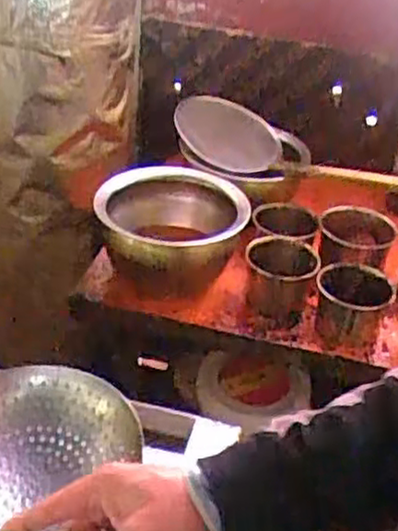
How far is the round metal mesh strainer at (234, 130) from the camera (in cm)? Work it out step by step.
Endpoints: (175, 108), (281, 161)
True size ≈ 26.0 cm
Size in pixels = √((281 - 175)² + (161 - 108)²) = 119 px
Focal length ≈ 710 px
Distance = focal length × true size / size in pixels = 710 × 26.0 / 119 = 155.1 cm
